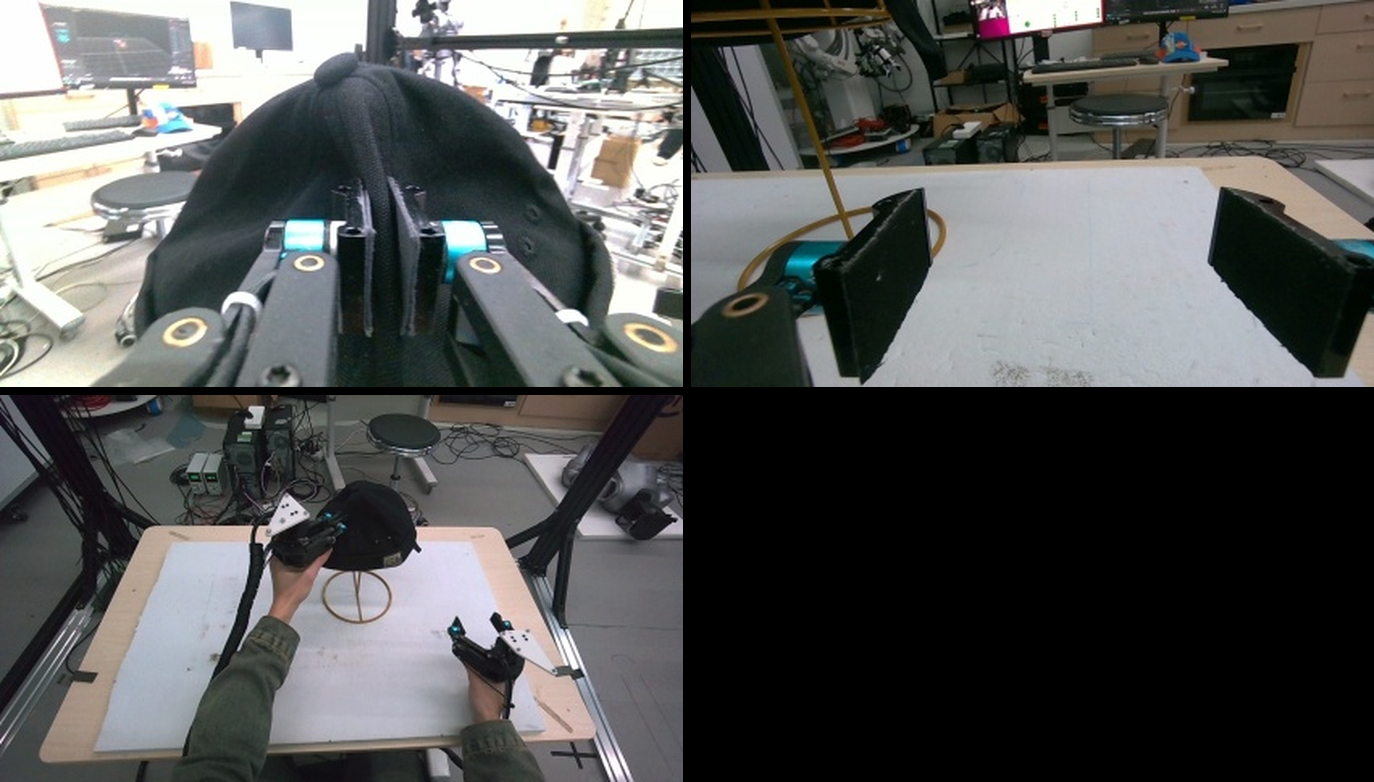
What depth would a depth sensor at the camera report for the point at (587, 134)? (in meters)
1.99
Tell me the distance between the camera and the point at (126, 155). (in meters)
1.19
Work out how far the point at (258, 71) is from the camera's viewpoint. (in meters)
2.73
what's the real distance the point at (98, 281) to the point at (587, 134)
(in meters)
2.66
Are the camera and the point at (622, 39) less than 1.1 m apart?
yes
